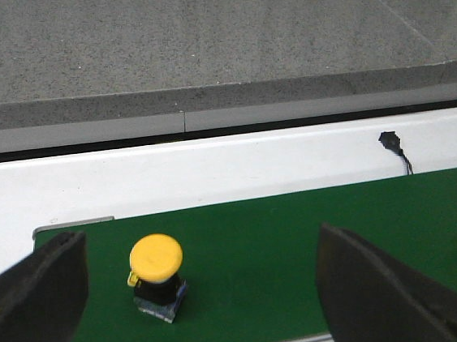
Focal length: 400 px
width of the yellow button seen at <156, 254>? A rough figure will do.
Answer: roughly 4 centimetres
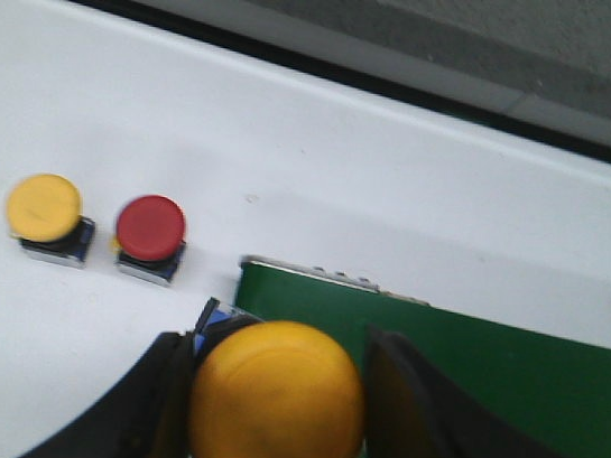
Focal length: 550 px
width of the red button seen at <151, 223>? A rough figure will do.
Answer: roughly 4 centimetres
